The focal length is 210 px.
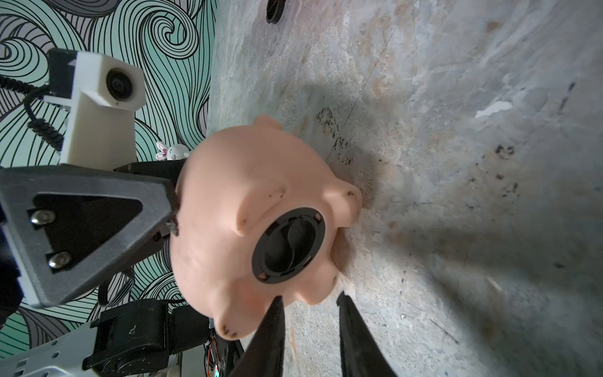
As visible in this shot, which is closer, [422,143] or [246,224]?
[246,224]

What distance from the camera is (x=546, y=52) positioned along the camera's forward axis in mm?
78

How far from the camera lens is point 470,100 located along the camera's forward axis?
9.5 centimetres

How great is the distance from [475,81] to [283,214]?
0.10 metres

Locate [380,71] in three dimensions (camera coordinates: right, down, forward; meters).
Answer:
(0.046, -0.067, 0.133)

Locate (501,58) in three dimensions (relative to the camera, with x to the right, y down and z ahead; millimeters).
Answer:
(81, -50, 88)

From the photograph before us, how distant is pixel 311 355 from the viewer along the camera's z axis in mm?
169

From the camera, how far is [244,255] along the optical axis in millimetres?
97

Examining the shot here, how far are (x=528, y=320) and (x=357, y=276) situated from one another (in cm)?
7.7

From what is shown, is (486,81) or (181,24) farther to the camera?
(181,24)

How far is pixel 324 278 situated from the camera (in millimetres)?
132

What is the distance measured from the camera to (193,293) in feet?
0.34

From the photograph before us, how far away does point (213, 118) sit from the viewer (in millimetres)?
485

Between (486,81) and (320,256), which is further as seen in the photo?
(320,256)

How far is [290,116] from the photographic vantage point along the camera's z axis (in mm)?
212

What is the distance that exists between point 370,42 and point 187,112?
572mm

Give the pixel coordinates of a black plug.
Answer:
(289, 249)

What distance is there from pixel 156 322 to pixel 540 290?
0.42 metres
